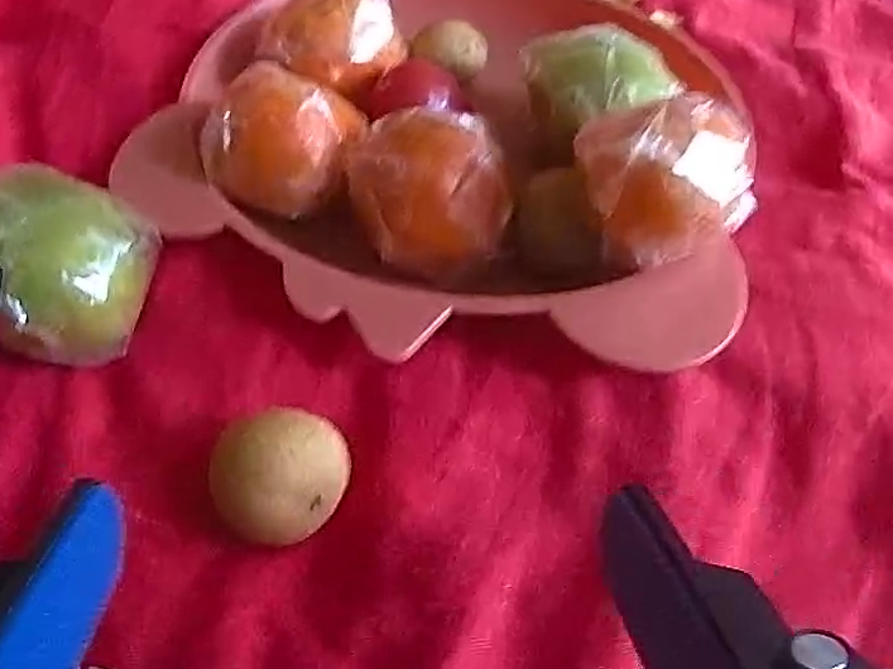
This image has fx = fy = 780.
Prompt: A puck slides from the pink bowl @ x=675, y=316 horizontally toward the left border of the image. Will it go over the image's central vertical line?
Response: yes

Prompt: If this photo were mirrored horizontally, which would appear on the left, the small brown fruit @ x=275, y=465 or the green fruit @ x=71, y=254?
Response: the small brown fruit

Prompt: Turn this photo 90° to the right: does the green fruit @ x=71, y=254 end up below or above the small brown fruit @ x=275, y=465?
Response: above

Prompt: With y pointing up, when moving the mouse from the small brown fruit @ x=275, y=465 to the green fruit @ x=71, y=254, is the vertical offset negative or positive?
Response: positive

